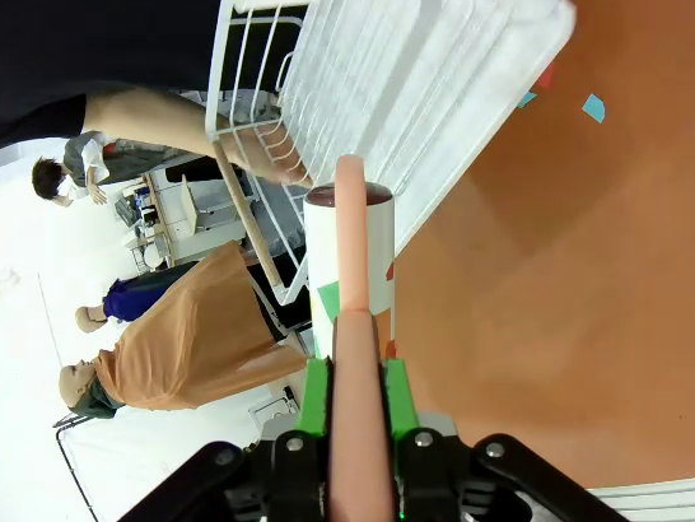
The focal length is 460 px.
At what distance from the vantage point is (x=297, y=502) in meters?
0.09

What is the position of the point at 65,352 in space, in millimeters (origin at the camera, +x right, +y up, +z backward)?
(-3034, -959, -4234)

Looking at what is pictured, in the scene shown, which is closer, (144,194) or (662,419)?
(662,419)

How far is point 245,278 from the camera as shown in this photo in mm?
1651

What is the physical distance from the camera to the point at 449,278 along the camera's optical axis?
683mm

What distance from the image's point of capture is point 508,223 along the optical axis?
0.54m

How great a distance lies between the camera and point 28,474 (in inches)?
137.84

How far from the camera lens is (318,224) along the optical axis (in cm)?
19.5

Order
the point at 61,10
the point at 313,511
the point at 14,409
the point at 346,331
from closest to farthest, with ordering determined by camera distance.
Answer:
the point at 313,511 → the point at 346,331 → the point at 61,10 → the point at 14,409

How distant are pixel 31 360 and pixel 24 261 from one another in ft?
4.06

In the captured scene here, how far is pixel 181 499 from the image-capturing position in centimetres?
9.0

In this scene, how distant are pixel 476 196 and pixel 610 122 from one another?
223 millimetres

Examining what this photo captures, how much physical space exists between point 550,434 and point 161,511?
0.62m

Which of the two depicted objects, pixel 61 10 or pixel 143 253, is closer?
pixel 61 10

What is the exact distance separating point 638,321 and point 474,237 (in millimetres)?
255

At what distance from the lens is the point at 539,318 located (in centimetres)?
54.2

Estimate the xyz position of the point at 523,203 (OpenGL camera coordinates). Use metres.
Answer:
(0.205, 0.068, -0.507)

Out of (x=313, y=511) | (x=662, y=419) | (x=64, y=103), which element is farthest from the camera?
(x=64, y=103)

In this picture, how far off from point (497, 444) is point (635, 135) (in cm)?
37.3

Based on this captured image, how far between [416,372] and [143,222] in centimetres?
434.9

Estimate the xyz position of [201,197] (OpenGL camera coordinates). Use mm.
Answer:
(-1431, 616, -4337)

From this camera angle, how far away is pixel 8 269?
4382 millimetres

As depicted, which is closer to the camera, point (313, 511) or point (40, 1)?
point (313, 511)
